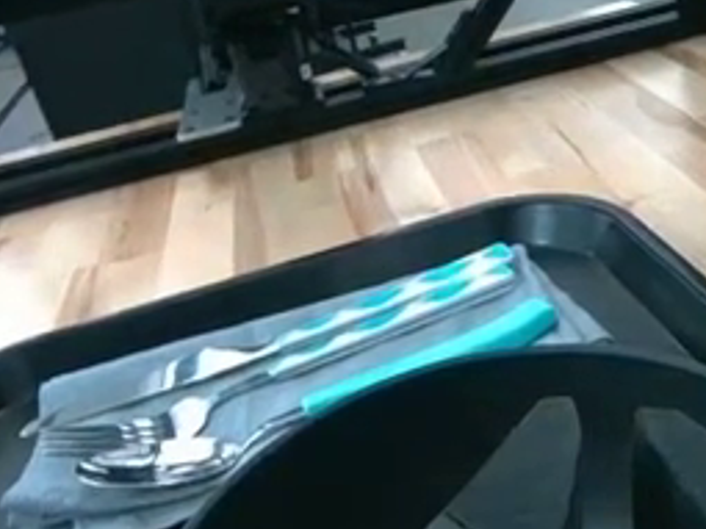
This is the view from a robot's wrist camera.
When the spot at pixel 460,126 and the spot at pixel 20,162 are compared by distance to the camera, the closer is the spot at pixel 460,126.
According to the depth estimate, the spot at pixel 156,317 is 0.455 m from the camera.
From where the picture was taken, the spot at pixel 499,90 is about 0.731 m away.
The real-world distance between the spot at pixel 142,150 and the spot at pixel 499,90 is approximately 0.285 m.
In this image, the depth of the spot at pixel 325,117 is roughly 0.735 m.
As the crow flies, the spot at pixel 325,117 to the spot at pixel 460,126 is 0.118 m.
